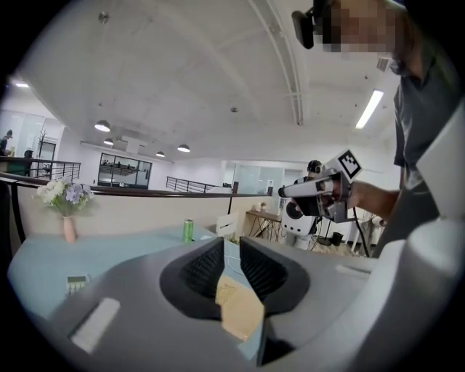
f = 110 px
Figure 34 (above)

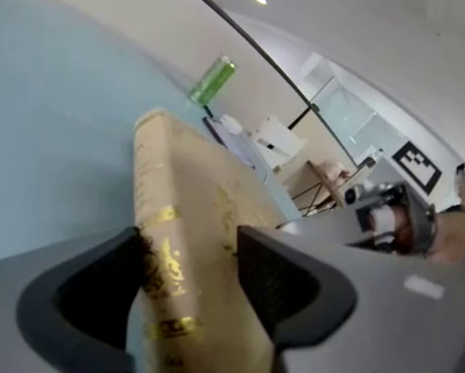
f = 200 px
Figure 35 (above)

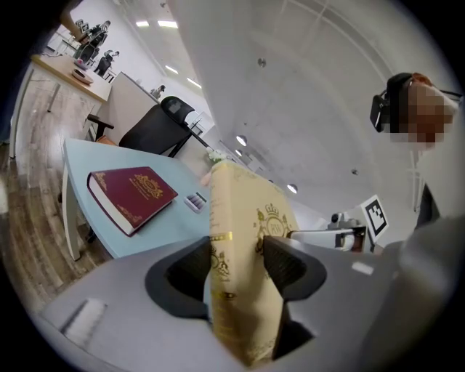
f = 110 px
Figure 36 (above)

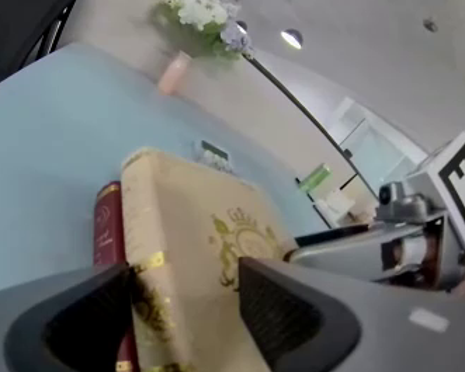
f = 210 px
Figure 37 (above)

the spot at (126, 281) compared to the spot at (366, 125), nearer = the spot at (126, 281)
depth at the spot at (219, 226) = 14cm
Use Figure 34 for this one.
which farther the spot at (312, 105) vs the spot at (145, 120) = the spot at (145, 120)
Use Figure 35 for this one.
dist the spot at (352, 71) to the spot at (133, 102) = 391cm
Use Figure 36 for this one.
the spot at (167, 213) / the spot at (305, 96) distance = 343cm
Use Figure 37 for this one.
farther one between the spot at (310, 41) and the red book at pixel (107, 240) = the spot at (310, 41)
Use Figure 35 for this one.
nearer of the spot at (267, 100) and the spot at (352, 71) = the spot at (267, 100)
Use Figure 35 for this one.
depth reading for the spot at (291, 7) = 339cm
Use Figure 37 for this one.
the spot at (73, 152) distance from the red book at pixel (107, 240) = 13cm
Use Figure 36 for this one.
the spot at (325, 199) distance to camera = 347cm
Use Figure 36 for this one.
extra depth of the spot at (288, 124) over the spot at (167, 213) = 291cm
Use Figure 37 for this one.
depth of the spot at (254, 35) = 562cm
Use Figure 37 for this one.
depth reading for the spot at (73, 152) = 19cm
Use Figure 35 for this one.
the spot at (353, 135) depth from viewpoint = 425cm
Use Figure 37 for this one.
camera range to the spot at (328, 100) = 437cm
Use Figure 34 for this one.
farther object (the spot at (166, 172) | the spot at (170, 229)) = the spot at (166, 172)
